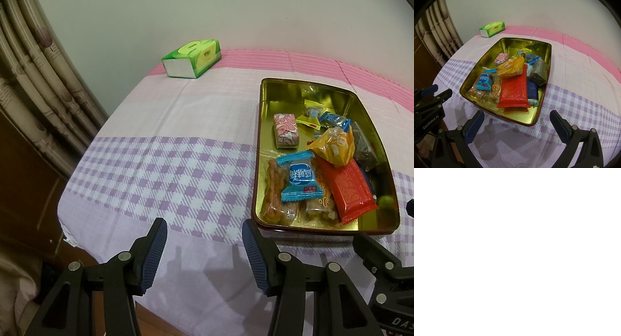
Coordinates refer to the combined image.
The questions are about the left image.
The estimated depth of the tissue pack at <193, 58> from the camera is 34.3 centimetres.
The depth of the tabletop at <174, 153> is 25.9 centimetres.
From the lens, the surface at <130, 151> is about 28.5 centimetres away.
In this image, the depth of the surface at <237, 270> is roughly 15.9 centimetres.
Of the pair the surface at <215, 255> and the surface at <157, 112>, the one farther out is the surface at <157, 112>.
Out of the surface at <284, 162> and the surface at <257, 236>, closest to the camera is the surface at <257, 236>.
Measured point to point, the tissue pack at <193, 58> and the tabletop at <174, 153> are 24.0 centimetres apart.
